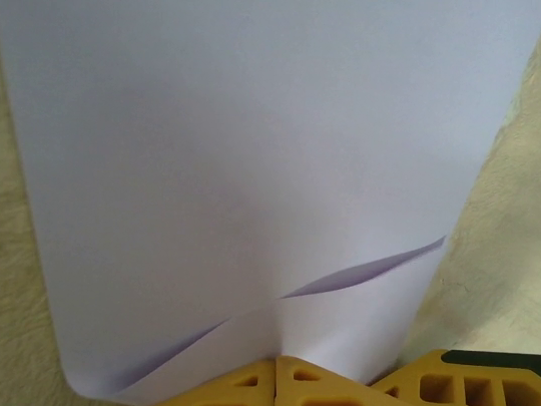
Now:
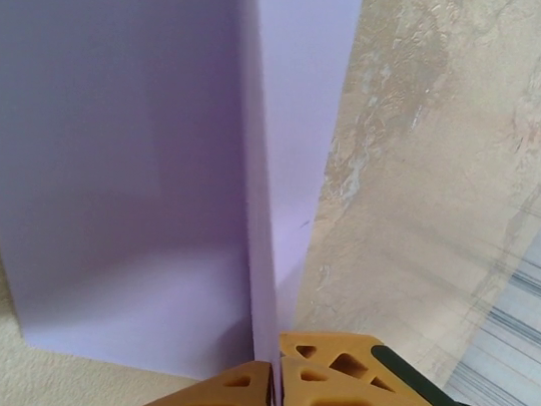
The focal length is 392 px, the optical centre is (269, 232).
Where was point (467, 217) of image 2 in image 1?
out of view
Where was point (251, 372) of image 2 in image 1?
on the gripper
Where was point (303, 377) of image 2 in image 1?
on the gripper
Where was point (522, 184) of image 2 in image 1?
out of view
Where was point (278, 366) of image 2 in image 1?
on the gripper
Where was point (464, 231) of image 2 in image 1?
out of view
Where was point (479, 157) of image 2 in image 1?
out of view
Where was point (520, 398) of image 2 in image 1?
out of view
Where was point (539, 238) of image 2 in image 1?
out of view
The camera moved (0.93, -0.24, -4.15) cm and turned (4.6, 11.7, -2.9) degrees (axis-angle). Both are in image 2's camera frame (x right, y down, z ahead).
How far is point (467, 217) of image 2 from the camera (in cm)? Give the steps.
Match in image 1: out of view, so can't triangulate
Estimated depth ≈ 28.8 cm
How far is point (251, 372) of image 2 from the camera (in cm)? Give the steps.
Match in image 1: it moves with the camera, so can't triangulate
Estimated depth ≈ 8.3 cm
